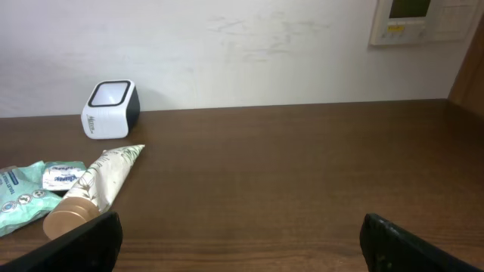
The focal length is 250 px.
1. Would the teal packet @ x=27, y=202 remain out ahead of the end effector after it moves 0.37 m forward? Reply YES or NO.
NO
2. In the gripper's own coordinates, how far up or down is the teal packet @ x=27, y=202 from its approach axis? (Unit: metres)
down 0.13 m
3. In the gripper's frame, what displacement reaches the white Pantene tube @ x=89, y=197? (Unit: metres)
left 0.19 m / down 0.13 m / forward 0.17 m
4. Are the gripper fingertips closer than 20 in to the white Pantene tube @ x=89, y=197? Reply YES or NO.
YES
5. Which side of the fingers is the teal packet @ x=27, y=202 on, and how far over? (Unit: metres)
left 0.26 m
